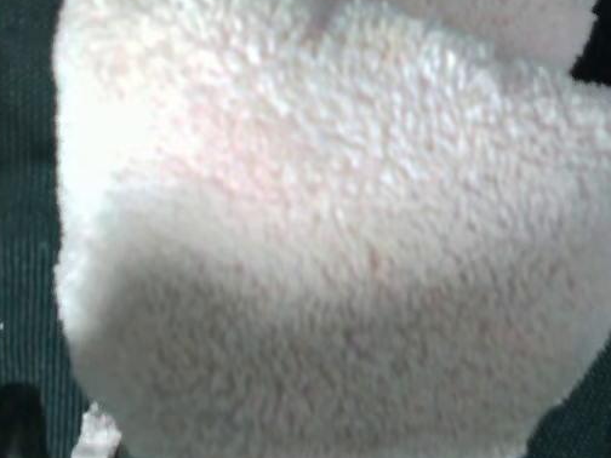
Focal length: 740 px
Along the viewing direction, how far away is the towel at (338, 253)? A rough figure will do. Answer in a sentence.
It's 89 mm away.

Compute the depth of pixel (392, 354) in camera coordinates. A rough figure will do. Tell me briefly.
About 95 mm.

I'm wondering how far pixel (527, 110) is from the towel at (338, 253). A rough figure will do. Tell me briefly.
Somewhere around 29 mm.

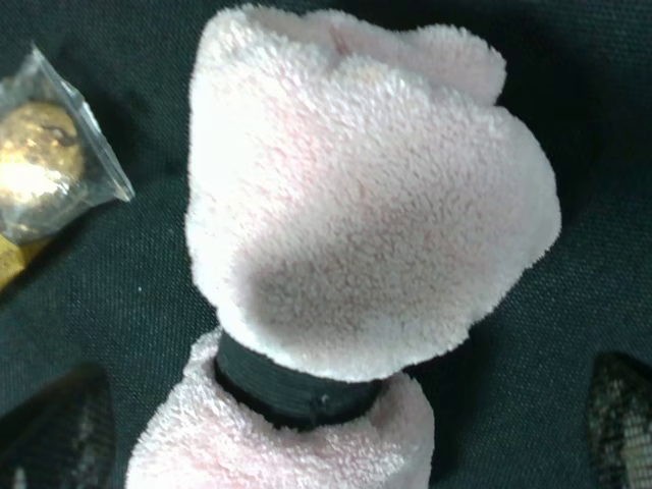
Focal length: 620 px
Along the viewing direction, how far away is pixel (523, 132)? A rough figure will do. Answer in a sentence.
It's 154 mm away.

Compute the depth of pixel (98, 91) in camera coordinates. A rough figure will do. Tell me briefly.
About 215 mm.

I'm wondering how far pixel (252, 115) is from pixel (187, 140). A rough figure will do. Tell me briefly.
Somewhere around 85 mm.

